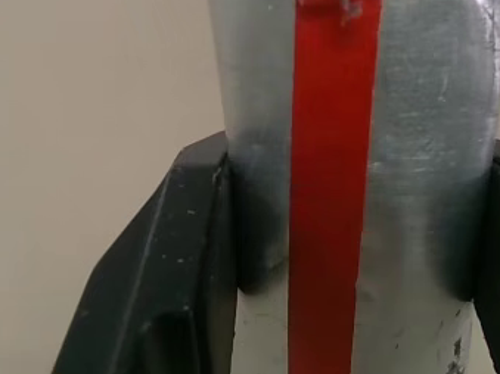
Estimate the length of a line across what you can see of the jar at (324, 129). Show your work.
Real size ≈ 3.6 cm
Opposite edges: (226, 129), (496, 129)
Size in the image = 496 - 226 = 270 px
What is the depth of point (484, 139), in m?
0.08
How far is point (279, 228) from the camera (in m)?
0.08
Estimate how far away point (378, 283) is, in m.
0.08
